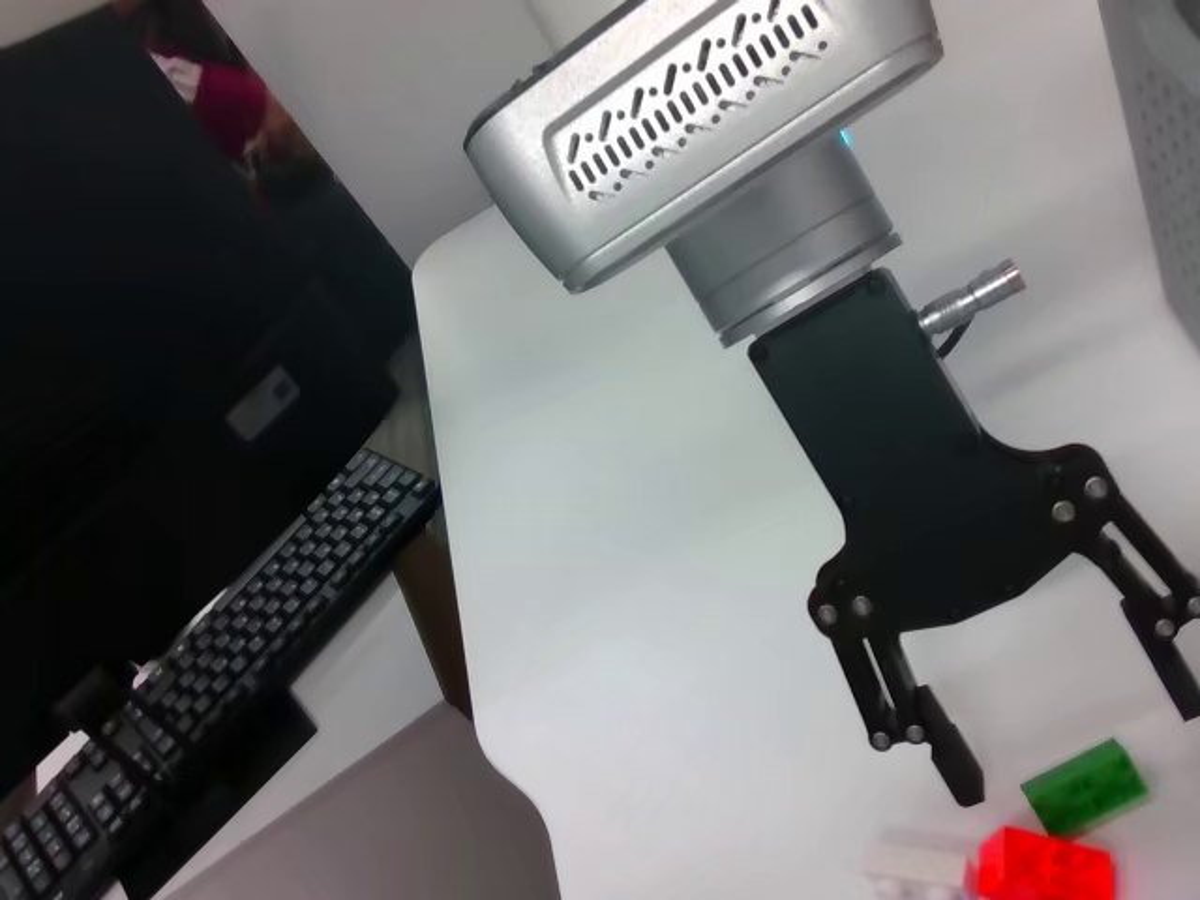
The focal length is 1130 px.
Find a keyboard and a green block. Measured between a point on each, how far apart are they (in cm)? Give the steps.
Keyboard: pixel (227, 657), depth ≈ 87.3 cm
Green block: pixel (1086, 784), depth ≈ 33.7 cm
Difference in the image plane ≈ 43.6 cm
Depth difference = 87.3 − 33.7 = 53.6 cm
Distance = √(difference in the image plane² + depth difference²) = √(43.6² + 53.6²) = 69.1 cm
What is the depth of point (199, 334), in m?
0.716
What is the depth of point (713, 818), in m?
0.398
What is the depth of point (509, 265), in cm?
68.5
